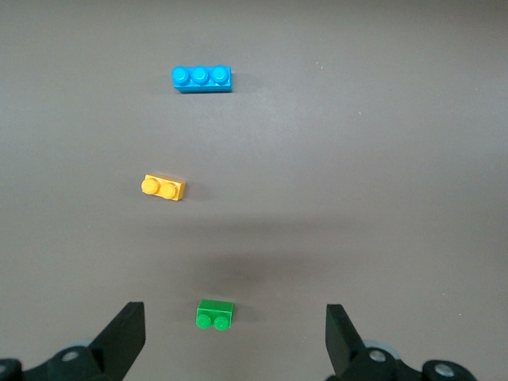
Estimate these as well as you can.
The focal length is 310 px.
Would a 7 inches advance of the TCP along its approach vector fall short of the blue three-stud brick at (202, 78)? yes
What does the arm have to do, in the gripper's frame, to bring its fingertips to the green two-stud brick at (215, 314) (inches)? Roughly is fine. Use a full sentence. The fingertips will meet the green two-stud brick at (215, 314) after a gripper-frame move of 2 inches to the left, 7 inches down and 14 inches forward.
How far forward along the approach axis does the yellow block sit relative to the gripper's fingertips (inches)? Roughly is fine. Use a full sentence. Along the gripper's pointing direction, the yellow block lies ahead of the fingertips by 14 inches.
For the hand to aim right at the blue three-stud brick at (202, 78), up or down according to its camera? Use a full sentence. To be aimed dead at the blue three-stud brick at (202, 78), I should move in my camera view up.
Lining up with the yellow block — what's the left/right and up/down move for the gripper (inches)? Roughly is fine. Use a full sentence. Depth aside, aligning with the yellow block needs a move of 6 inches to the left and 2 inches up.
